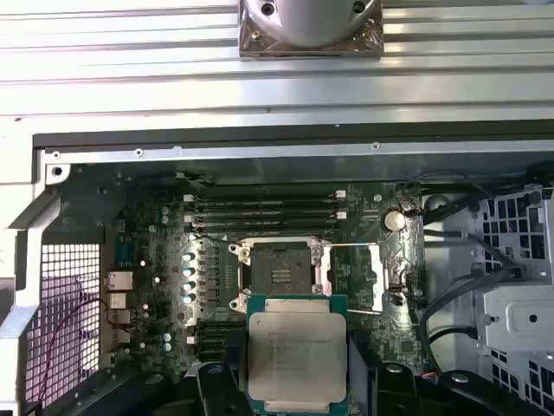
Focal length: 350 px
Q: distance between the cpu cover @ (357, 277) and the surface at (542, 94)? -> Roughly 28.2 cm
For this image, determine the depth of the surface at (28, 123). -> Roughly 37.6 cm
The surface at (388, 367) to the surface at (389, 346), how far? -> Roughly 24.5 cm
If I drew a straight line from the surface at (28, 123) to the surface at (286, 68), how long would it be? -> Roughly 29.2 cm
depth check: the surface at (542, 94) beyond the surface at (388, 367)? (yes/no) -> Yes
